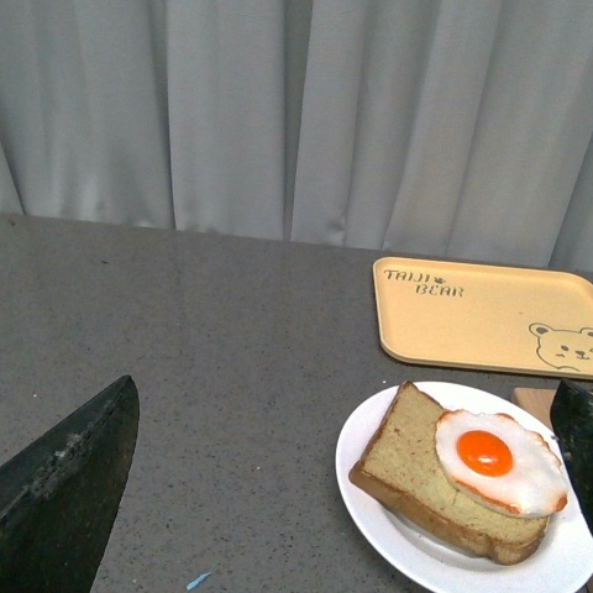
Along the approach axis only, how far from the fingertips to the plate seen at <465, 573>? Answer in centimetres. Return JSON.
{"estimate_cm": 11.1}
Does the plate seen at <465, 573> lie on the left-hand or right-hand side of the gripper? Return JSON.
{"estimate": "right"}
